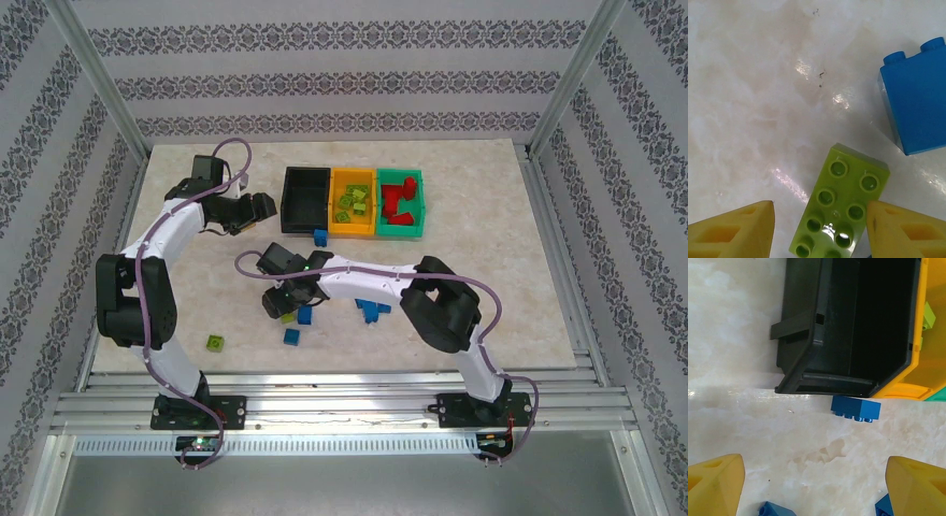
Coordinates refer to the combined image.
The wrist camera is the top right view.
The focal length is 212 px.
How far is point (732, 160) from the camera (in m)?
0.142
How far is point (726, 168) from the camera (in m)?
0.143
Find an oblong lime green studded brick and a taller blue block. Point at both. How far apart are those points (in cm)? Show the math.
Oblong lime green studded brick: pixel (838, 210), depth ≈ 10.7 cm
Taller blue block: pixel (932, 97), depth ≈ 8.3 cm
Offset across the image ≈ 6.4 cm
Depth offset = 10.7 - 8.3 = 2.4 cm
Straight-line distance = √(offset across the image² + depth offset²) = √(6.4² + 2.4²) = 6.8 cm
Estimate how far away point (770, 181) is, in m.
0.136
